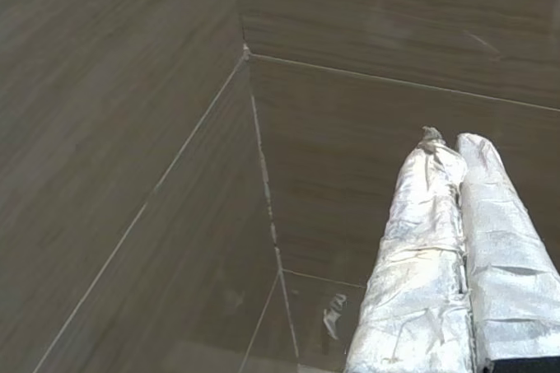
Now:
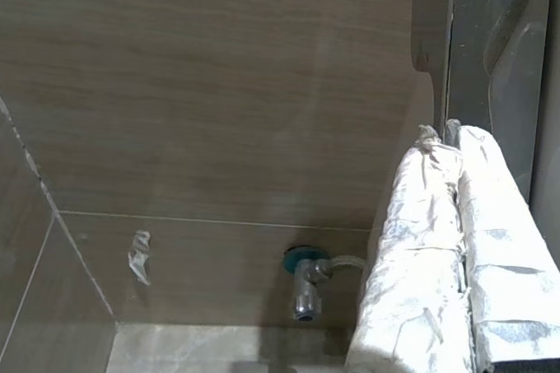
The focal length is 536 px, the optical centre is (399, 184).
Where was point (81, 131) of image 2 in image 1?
[316, 214]
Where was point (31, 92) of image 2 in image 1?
[290, 185]
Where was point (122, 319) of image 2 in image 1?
[303, 363]
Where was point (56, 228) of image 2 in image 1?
[278, 282]
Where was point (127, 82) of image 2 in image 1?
[358, 183]
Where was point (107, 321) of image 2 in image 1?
[292, 362]
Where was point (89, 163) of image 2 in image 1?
[315, 237]
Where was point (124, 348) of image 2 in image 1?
out of view
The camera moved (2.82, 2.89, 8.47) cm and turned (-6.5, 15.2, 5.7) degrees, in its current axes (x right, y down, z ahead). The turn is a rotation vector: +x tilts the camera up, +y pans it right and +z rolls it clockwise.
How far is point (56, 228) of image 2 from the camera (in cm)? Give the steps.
In image 1: (278, 282)
Lens distortion: small
Without the rotation = (278, 282) rotated by (6.5, -15.2, -5.7) degrees = (127, 246)
Parallax in x = 127 - 56 = 71 px
Pixels from centre = 127 - 399 = -272 px
Depth = (focal length * move right - pixels from centre * move ahead) / parallax = (536 * 2.82 - (-272) * 8.47) / 71 = (1511.52 - (-2303.84)) / 71 = 3815.36 / 71 = 53.7 cm
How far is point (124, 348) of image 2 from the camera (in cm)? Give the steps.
In image 1: out of view, so can't triangulate
Depth ≈ 72.9 cm
